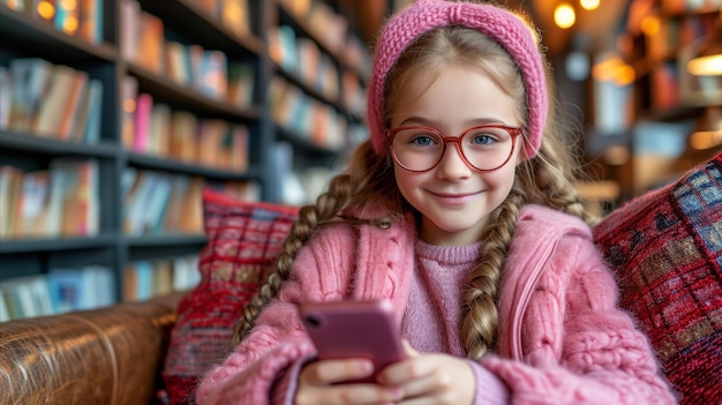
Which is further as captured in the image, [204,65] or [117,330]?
[204,65]

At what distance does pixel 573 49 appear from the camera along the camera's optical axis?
24.5ft

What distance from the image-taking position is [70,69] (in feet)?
7.35

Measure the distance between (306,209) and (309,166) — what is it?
382 centimetres

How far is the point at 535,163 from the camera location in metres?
1.28

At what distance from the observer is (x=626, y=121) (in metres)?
6.91

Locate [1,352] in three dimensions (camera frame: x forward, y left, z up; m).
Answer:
(1.01, 0.54, -0.22)

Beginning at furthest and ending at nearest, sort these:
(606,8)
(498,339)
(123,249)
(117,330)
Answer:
(606,8), (123,249), (117,330), (498,339)

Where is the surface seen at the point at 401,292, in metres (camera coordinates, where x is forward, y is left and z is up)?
(1.11, -0.07, -0.15)

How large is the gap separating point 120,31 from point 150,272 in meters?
1.00

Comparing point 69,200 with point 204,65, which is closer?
point 69,200

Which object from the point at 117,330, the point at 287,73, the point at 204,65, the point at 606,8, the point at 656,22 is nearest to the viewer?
the point at 117,330

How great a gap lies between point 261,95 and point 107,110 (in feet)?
4.32

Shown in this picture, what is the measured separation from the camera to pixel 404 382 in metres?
0.74

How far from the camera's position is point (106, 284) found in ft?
7.75

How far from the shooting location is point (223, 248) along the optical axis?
4.44 feet

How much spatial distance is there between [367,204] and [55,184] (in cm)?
141

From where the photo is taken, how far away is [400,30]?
112 centimetres

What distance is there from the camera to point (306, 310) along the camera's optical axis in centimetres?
67

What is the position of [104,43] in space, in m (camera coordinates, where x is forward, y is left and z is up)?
(2.31, 0.88, 0.55)

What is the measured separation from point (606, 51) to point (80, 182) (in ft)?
21.7

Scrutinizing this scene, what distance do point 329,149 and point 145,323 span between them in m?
3.67

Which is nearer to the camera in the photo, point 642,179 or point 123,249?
point 123,249
